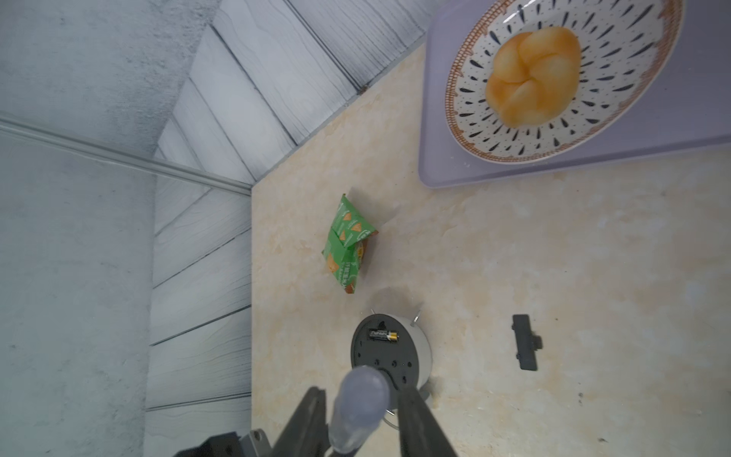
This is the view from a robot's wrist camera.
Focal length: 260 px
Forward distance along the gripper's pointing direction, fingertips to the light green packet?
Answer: About 13 inches.
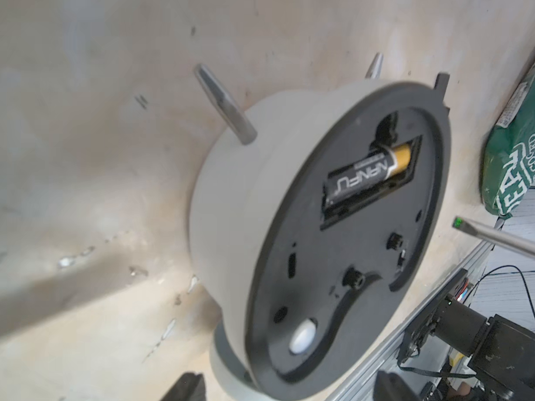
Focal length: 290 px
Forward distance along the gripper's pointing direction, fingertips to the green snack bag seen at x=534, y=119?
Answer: About 11 inches.
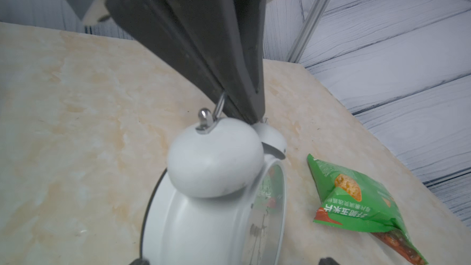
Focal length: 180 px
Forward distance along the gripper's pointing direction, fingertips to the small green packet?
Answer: About 4 inches.
